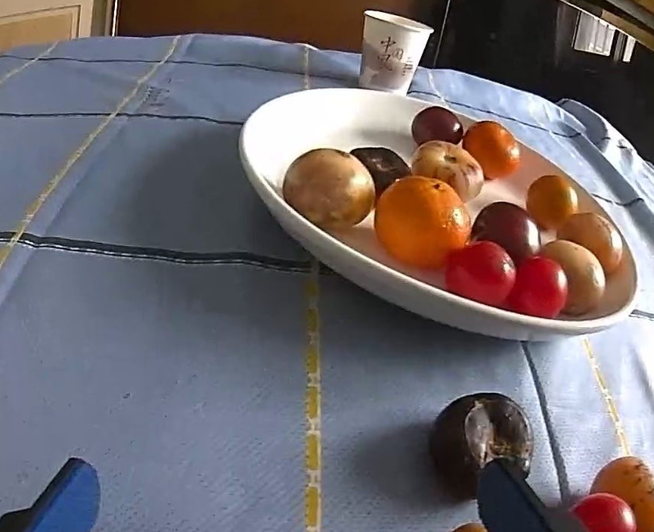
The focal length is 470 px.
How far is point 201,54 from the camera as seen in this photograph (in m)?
0.48

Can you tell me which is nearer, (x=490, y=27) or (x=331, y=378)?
(x=331, y=378)

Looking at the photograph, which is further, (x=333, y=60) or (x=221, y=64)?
(x=333, y=60)

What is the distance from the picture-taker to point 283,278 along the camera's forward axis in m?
0.22

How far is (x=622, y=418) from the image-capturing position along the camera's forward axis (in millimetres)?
198

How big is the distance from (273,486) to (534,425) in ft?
0.39

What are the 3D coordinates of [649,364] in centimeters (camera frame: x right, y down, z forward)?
(20.3, 5.2, 23.6)

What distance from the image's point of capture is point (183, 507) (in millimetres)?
130

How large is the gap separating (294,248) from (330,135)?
12.3 centimetres

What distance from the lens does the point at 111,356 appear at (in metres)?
0.17

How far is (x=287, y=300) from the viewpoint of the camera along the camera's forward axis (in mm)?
210

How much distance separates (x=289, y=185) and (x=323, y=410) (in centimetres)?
11.2

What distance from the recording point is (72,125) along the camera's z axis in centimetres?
31.3

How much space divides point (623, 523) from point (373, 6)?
4.293 ft

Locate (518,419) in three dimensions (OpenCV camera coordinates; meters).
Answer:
(0.073, 0.055, 0.157)

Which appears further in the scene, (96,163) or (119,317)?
(96,163)

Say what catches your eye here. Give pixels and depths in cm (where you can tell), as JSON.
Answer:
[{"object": "paper cup", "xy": [393, 51], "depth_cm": 43.9}, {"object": "bench", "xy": [157, 305], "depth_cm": 19.3}, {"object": "speckled orange fruit", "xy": [629, 498]}, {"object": "dark plum", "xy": [479, 440], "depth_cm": 14.9}, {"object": "white oval plate", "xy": [268, 149]}]

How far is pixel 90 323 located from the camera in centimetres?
17.8
